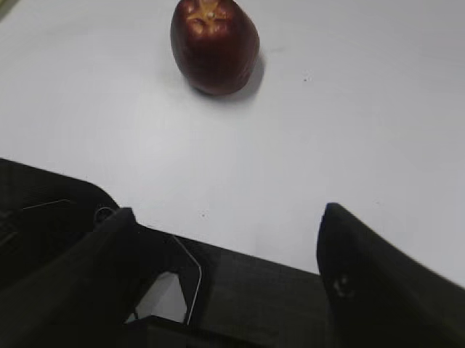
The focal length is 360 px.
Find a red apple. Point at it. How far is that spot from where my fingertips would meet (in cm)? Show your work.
Where the fingertips would meet: pixel (230, 235), depth ≈ 12.1 cm
Red apple: pixel (215, 41), depth ≈ 25.7 cm
Forward = object depth − fingertip depth = 25.7 − 12.1 = 13.6 cm
Right of the fingertips ≈ -1.2 cm
Down from the fingertips ≈ -11.1 cm
Total distance = √(forward² + right² + down²) = √(13.6² + (-1.2)² + (-11.1)²) = 17.6 cm
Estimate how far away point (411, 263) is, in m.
0.08
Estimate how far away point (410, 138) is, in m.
0.32
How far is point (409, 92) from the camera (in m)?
0.32
